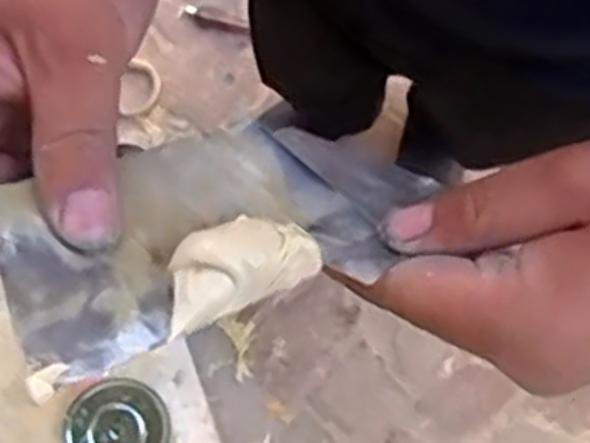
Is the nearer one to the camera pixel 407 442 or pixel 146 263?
pixel 146 263

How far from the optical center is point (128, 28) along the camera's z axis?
306mm

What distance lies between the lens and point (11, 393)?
1.346 meters

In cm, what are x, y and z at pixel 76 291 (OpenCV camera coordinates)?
(-6.4, 2.0, 28.6)

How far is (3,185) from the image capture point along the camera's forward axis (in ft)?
0.999

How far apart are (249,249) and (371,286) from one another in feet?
0.143

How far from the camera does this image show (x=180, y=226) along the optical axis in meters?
0.319

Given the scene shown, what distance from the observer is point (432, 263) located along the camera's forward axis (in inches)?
12.08

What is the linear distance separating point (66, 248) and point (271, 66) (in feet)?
2.219

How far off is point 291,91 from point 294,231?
692mm

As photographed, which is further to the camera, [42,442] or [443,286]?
[42,442]

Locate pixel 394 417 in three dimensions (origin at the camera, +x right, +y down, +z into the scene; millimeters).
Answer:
(145, 284, 1418)

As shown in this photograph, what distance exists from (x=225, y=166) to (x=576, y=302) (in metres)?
0.131

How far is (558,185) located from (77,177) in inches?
5.86

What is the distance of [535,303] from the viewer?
0.940 feet

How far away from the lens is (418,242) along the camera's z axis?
320 mm

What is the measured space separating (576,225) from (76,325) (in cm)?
15.2

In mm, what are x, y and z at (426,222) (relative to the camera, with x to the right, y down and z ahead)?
(44, 0, 323)

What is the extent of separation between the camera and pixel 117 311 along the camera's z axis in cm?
28.5

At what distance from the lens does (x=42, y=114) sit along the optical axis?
0.295 m
